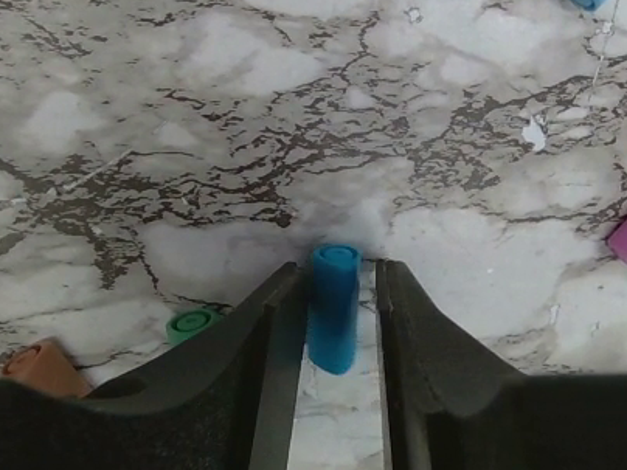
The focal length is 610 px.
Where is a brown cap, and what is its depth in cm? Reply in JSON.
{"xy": [41, 365], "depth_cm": 13.3}
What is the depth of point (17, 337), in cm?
13.7
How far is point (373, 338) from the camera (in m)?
0.166
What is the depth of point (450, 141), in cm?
15.2
